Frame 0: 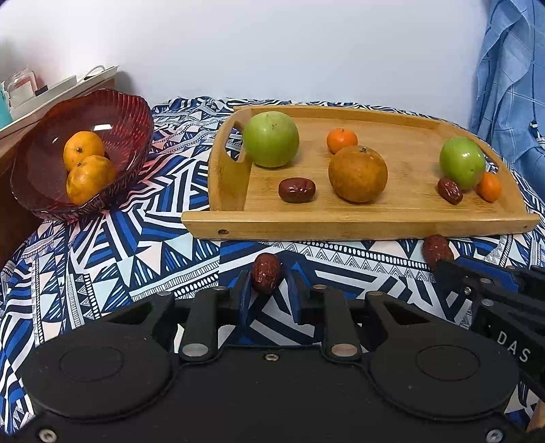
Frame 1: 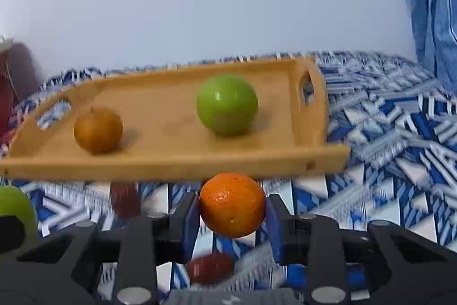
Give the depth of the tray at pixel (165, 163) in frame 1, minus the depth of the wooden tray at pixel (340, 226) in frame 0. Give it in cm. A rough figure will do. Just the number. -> 9
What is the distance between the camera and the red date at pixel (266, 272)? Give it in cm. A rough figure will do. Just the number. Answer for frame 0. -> 16
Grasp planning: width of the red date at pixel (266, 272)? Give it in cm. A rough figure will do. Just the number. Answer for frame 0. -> 2
